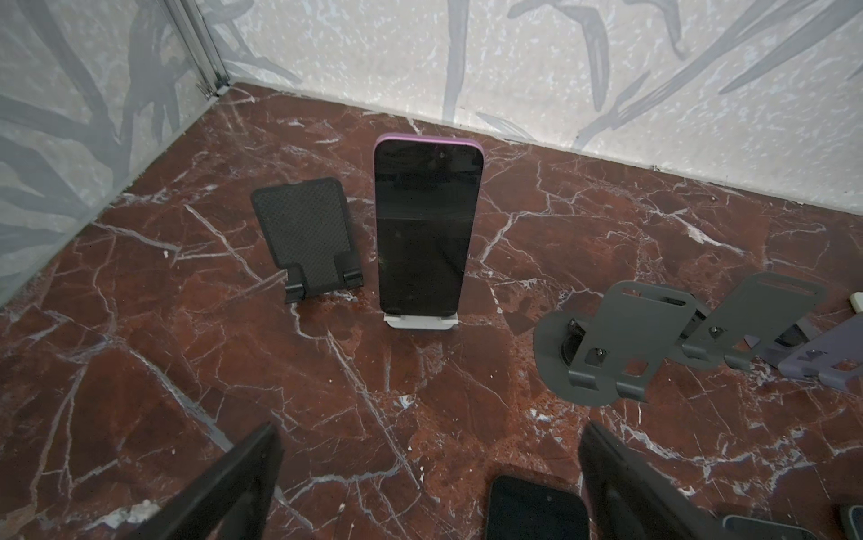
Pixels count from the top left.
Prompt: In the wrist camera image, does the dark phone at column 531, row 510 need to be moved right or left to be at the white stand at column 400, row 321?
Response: left

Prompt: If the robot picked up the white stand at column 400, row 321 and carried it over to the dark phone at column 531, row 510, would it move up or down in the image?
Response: down

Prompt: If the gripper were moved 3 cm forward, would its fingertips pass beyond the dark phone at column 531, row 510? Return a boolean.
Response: false

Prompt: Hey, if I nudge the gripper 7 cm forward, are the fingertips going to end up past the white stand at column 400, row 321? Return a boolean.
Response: false

